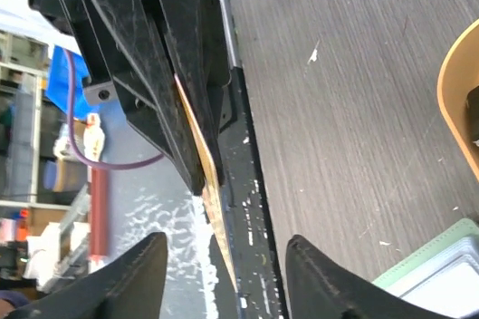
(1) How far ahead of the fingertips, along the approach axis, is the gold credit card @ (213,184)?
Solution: 2.1 cm or so.
